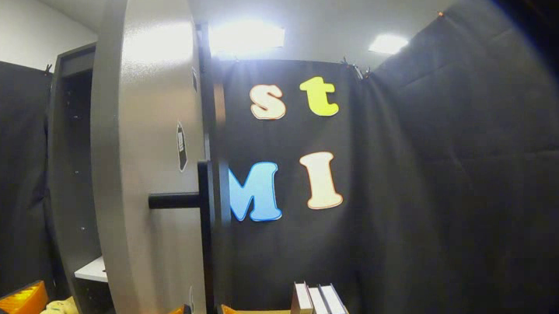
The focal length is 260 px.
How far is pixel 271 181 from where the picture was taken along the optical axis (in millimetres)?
1111

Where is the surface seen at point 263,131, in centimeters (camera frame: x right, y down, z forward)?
(-7.6, -14.2, 123.1)

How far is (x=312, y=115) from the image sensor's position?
1.308m

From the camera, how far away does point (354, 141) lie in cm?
125.6

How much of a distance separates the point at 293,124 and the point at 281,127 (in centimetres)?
6.4

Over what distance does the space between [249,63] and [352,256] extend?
1327mm

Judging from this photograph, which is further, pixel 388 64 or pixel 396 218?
pixel 388 64

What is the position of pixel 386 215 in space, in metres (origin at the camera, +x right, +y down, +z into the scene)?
(0.479, 0.253, 0.976)

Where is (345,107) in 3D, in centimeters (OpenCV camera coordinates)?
(38.4, -31.6, 134.5)

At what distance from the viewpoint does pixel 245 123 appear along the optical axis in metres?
1.240

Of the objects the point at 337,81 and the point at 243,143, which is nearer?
the point at 243,143

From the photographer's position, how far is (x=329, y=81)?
142.7 centimetres

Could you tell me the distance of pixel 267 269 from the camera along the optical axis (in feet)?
3.103

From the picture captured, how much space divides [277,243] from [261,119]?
2.264ft

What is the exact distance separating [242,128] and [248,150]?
141mm

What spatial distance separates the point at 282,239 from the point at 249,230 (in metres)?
0.149

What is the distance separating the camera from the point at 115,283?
76 mm

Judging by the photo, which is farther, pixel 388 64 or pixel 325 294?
pixel 388 64

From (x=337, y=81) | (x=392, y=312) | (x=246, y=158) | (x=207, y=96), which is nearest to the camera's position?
(x=207, y=96)

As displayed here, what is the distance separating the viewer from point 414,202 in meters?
0.889

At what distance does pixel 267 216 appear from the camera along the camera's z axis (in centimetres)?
103.9

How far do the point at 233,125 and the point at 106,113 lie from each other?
1163 millimetres

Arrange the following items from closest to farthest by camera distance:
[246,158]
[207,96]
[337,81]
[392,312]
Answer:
[207,96], [392,312], [246,158], [337,81]
